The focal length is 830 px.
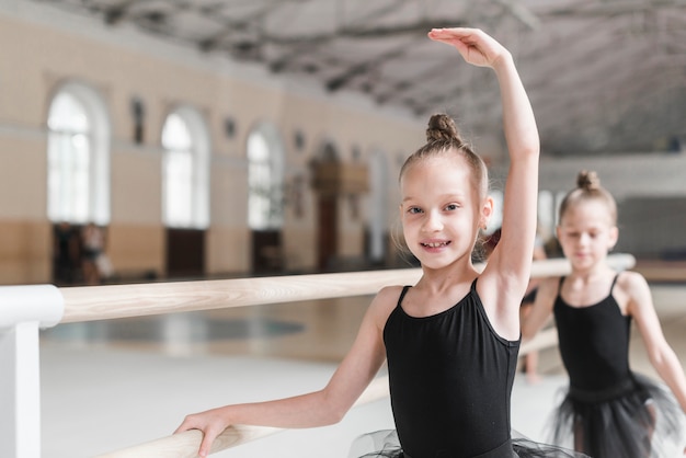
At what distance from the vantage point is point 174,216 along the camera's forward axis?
17.2 m

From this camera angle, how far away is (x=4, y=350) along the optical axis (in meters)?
1.09

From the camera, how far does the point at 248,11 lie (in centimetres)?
1650

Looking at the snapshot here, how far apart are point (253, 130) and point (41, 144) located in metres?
6.72

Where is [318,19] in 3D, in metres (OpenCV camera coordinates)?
(-0.51, -4.31, 17.12)

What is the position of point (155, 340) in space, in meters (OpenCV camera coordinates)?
(-1.76, 1.04, 7.80)

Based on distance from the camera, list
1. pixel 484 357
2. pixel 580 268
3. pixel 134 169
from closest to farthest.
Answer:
pixel 484 357
pixel 580 268
pixel 134 169

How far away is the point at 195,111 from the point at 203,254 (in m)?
3.08

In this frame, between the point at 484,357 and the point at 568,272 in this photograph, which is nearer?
the point at 484,357

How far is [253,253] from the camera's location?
19.6 meters

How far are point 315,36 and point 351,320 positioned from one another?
9.60 metres

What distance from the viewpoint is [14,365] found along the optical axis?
109cm

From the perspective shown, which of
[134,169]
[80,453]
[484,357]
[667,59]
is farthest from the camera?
[667,59]

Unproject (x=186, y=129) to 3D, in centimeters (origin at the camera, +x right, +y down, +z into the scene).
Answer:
(-323, -205, 1728)

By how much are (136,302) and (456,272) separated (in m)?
0.61

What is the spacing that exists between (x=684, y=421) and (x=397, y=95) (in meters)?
22.3

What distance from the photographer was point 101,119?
14859mm

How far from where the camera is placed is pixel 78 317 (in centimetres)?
116

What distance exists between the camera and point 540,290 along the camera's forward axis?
280cm

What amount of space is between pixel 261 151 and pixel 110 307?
18.9m

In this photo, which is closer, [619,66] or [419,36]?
[419,36]

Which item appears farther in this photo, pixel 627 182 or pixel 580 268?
pixel 627 182

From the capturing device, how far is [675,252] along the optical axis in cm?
2258
